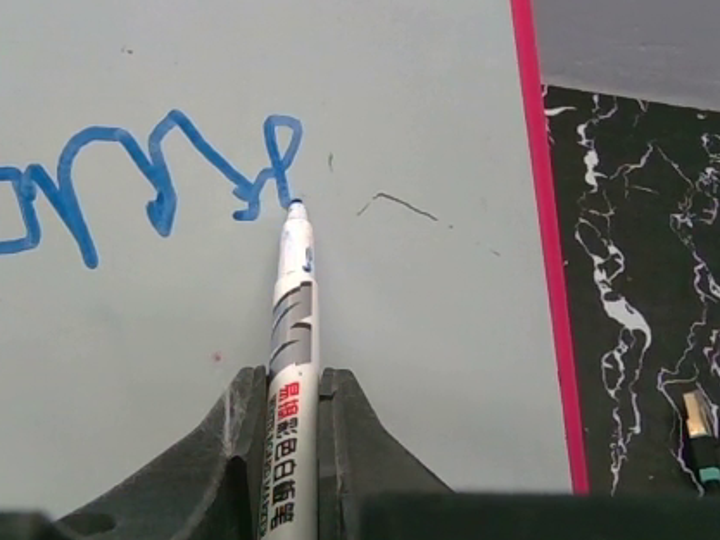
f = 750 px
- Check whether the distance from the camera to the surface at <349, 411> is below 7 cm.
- No
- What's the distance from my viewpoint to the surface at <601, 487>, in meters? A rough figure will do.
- 0.35 m
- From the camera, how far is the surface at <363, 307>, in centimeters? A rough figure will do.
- 20 cm
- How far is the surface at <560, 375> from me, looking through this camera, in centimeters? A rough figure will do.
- 22 cm
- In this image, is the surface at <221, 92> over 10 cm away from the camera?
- Yes
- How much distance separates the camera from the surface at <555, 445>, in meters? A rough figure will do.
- 0.23 m
